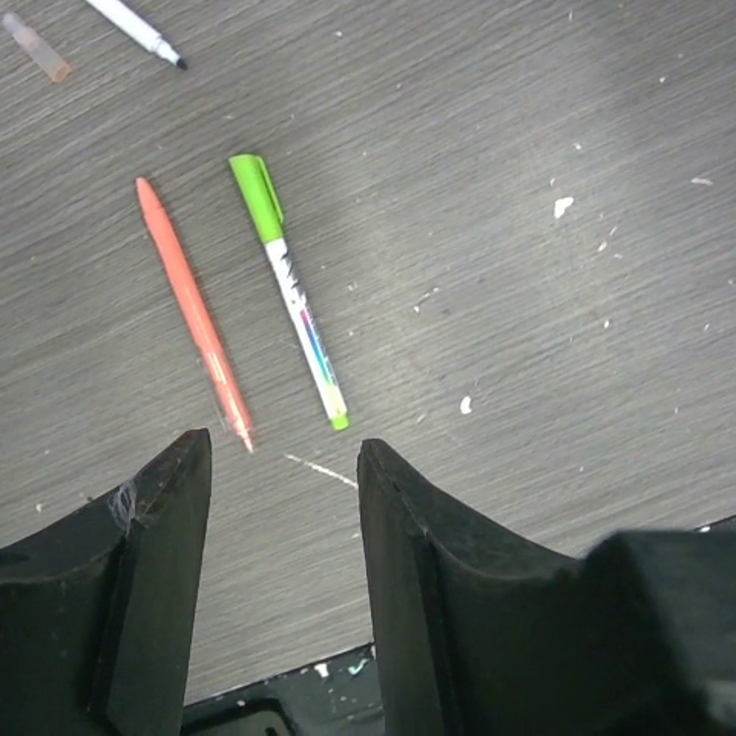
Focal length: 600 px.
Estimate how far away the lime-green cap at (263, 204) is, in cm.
27.0
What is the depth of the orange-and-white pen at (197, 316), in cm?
29.4
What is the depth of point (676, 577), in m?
0.03
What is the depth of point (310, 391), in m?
0.31
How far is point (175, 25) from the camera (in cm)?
26.9
